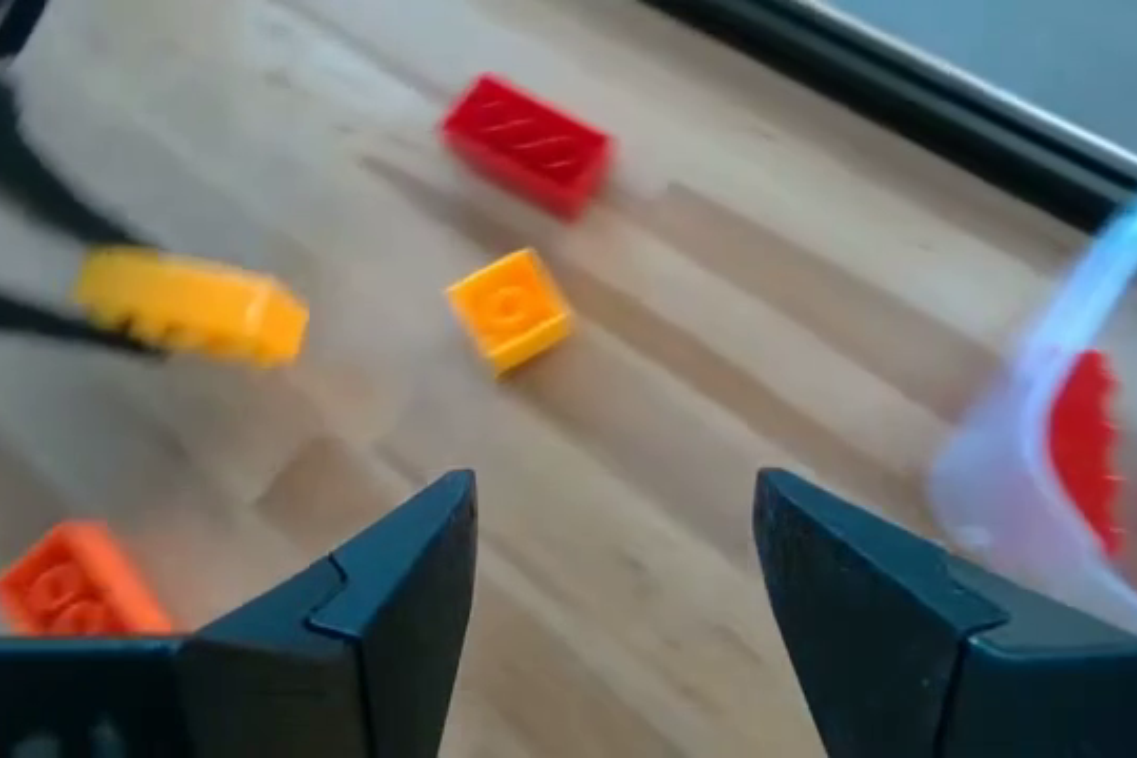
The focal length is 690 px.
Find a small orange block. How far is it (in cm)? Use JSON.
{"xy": [506, 297], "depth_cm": 24.9}
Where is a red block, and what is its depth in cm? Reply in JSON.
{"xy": [529, 146], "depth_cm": 26.7}
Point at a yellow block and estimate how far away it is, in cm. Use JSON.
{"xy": [201, 306], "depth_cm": 23.2}
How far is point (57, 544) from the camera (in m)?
0.23
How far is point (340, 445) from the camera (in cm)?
25.8
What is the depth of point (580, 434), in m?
0.25
